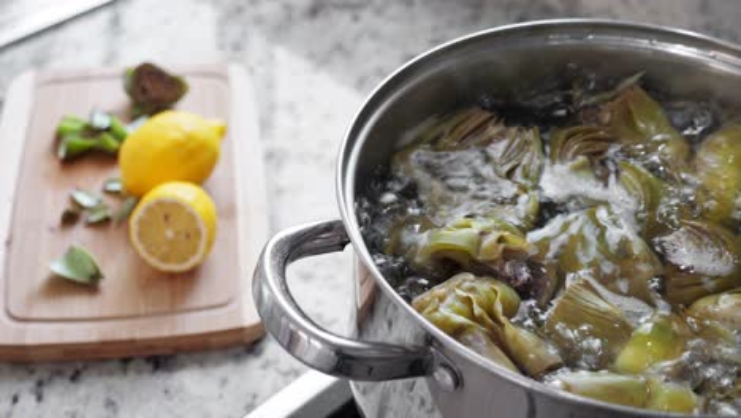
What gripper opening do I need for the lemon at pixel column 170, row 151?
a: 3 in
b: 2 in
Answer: b
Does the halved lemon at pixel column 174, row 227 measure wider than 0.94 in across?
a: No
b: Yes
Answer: b
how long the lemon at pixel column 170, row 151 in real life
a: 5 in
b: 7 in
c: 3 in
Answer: c
